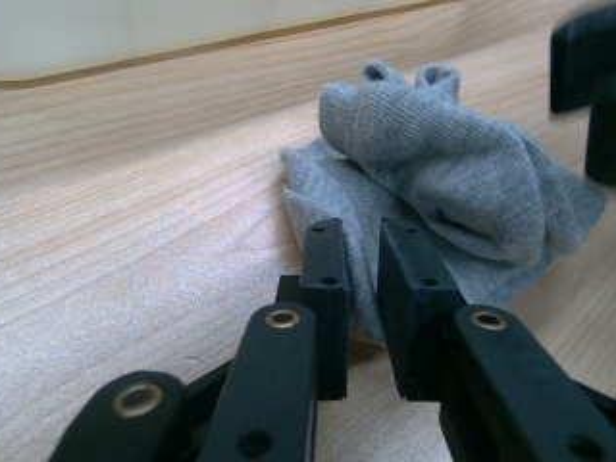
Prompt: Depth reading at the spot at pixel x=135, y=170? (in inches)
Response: 5.0 in.

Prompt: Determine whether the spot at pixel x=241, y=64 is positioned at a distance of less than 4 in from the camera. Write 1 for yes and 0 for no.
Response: 0

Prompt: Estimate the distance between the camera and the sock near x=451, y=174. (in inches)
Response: 3.8 in.

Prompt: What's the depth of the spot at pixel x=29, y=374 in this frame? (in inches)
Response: 3.6 in.

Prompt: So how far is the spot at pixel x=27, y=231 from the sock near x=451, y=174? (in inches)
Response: 4.2 in.

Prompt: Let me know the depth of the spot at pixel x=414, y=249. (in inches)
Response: 3.3 in.

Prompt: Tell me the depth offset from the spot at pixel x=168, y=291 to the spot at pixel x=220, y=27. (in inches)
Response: 2.0 in.

